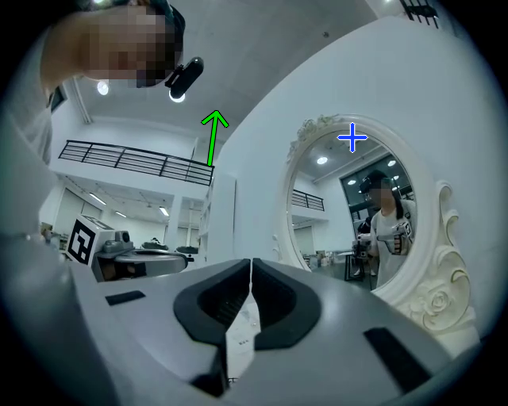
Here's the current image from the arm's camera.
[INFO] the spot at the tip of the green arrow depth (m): 3.74
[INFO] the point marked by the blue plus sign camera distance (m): 0.32
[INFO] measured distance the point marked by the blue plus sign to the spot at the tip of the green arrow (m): 4.87
